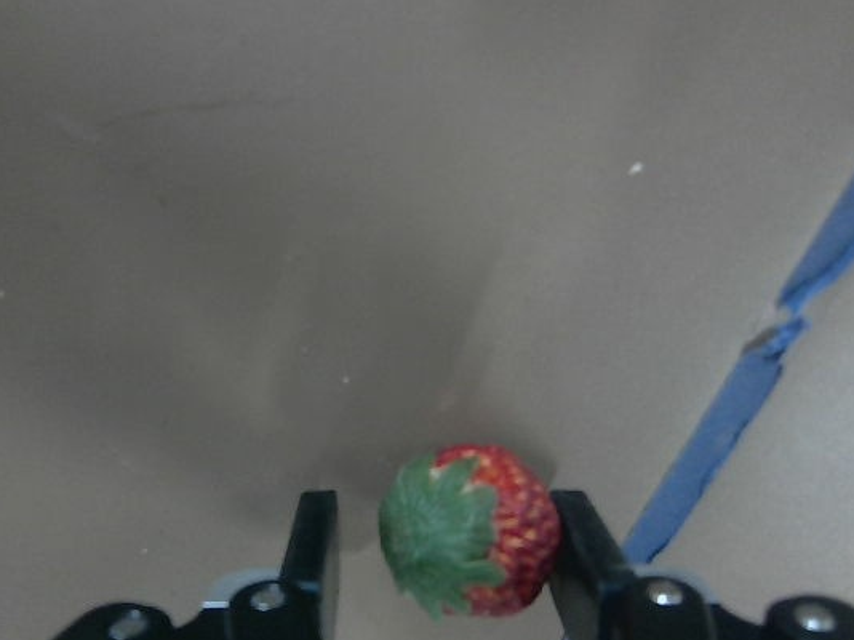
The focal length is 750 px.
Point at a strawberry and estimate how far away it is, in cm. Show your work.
Location: (470, 533)
Opposite edges: (381, 532), (560, 528)
Size in the image = √((560 - 381)² + (532 - 528)²) = 179 px
Actual size ≈ 3.1 cm
Depth = focal length · actual size / size in the image = 750 · 3.1 / 179 = 13.0 cm
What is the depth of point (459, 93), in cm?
11.7
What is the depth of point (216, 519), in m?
0.155
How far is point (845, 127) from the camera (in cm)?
12.1
